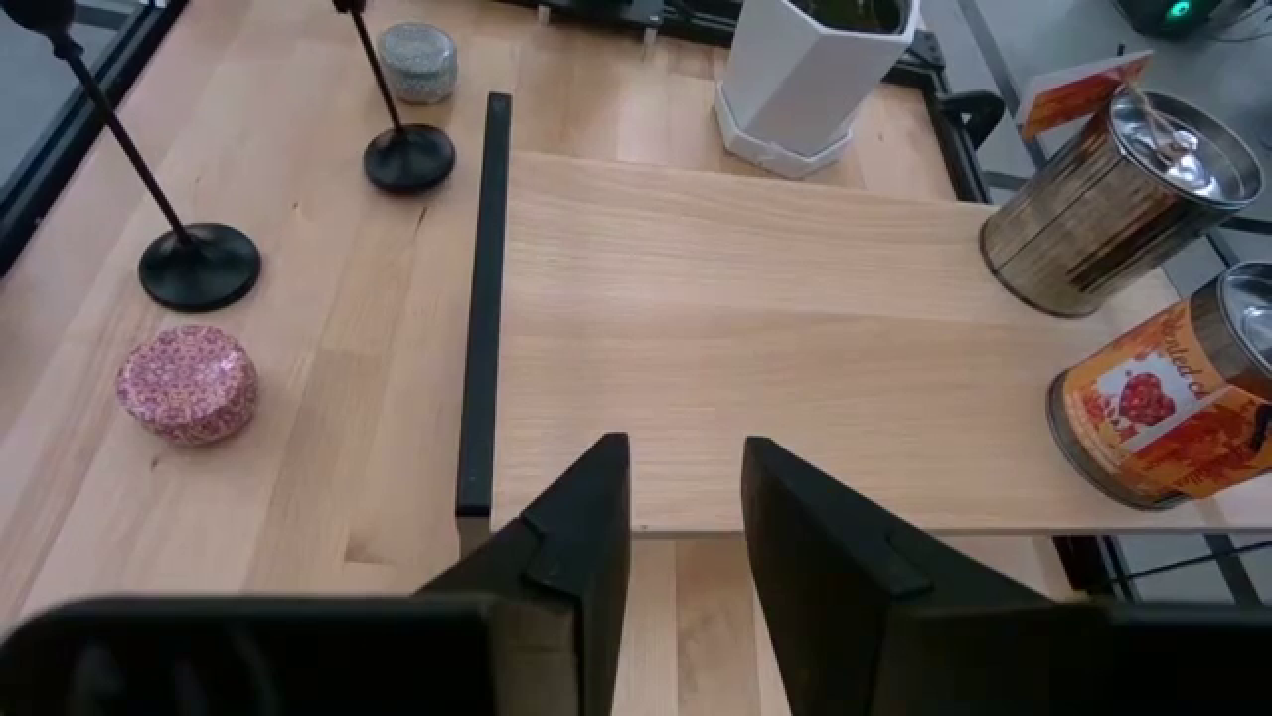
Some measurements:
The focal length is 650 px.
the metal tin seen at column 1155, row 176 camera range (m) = 0.289
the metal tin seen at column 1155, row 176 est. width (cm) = 7.3
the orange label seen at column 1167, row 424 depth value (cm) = 25.6
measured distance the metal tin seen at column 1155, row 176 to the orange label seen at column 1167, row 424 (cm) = 11.6
